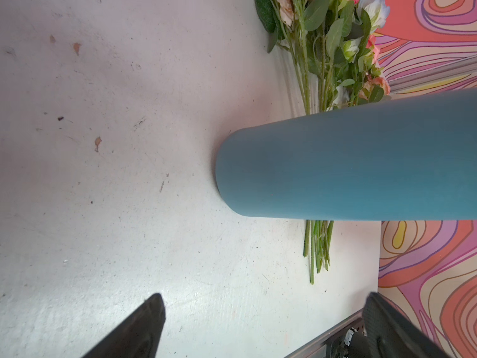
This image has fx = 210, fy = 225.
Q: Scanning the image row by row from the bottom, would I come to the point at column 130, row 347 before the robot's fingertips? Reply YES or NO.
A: YES.
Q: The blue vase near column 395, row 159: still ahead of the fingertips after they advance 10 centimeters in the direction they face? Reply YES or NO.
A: NO
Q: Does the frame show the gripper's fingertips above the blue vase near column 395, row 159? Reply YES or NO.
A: NO.
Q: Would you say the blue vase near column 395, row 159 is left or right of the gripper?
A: I'm going with right.
